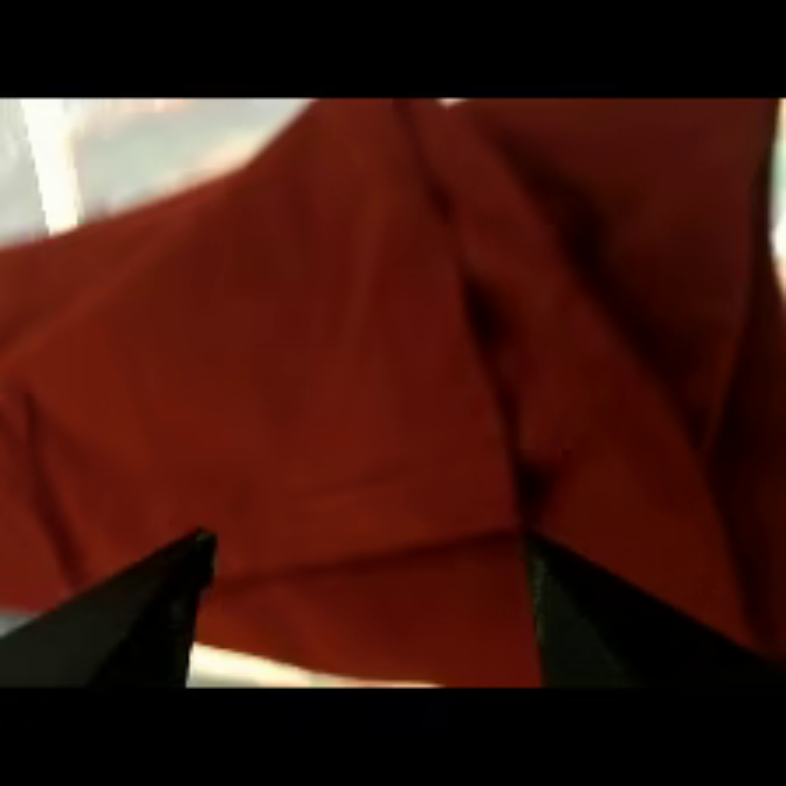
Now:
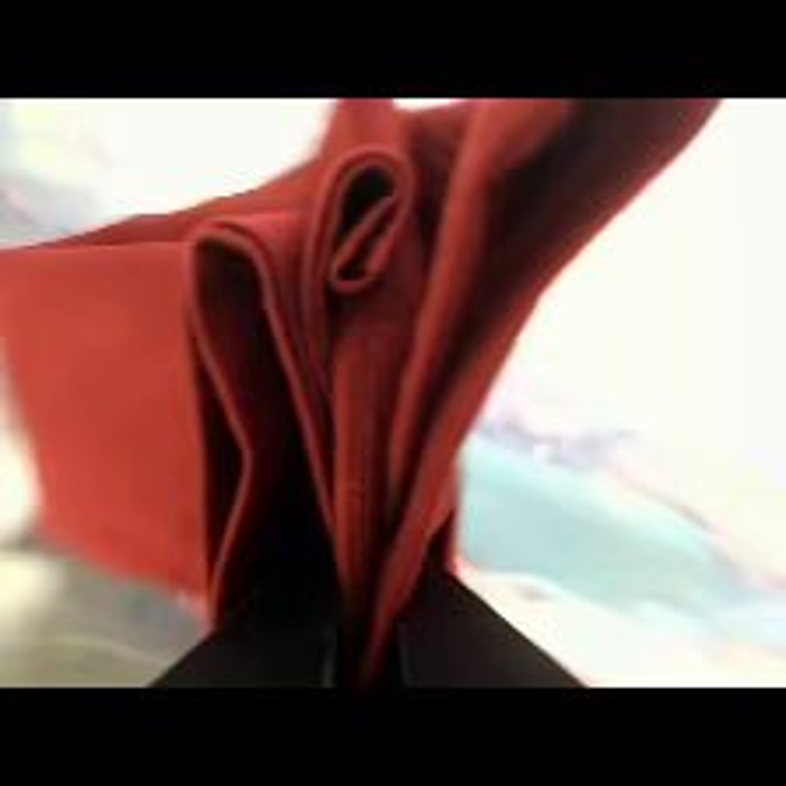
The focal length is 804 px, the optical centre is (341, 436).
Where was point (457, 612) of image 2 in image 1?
on the gripper
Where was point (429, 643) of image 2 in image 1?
on the gripper
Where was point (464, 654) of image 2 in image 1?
on the gripper
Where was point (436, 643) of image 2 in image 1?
on the gripper
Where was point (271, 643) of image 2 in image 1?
on the gripper
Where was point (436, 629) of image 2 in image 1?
on the gripper
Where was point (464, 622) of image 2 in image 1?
on the gripper
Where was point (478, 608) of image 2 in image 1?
on the gripper
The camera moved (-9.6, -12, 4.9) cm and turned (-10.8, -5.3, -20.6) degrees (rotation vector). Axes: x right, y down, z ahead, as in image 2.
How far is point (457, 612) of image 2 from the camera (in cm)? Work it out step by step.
In image 1: it moves with the camera, so can't triangulate
Estimated depth ≈ 12.2 cm
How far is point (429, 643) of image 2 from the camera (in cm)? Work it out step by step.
In image 1: it moves with the camera, so can't triangulate
Estimated depth ≈ 11.4 cm
